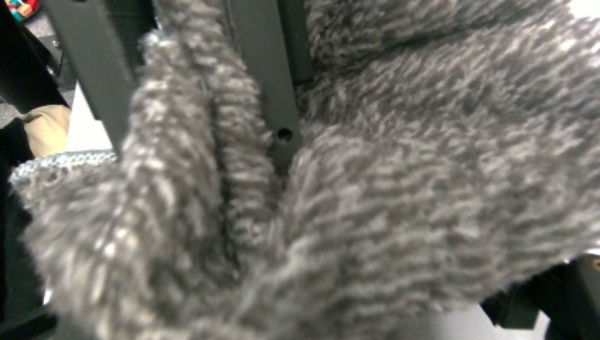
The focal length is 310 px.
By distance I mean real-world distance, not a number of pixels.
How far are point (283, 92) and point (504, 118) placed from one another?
0.143 ft

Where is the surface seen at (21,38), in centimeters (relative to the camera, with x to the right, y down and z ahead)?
(-32.5, -15.3, 35.8)

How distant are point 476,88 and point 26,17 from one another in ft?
5.89

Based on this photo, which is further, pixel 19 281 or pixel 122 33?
pixel 19 281

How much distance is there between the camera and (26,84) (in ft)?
1.28

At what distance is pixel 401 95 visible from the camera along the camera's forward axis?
0.07 metres

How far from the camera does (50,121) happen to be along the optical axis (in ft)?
0.84

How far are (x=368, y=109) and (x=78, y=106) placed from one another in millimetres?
141

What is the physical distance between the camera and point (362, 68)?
6.8 centimetres

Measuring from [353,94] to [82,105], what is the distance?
0.14m

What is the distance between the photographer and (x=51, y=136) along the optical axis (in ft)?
0.81

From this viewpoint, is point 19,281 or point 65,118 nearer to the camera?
point 19,281

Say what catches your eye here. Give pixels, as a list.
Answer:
- cloth (396, 184)

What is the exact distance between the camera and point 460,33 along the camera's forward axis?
2.62 inches

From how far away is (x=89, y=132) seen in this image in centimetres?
13.5

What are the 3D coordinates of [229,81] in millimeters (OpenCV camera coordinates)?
(-11, -14, 47)

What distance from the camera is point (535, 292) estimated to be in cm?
6.9

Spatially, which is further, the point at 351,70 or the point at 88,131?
the point at 88,131
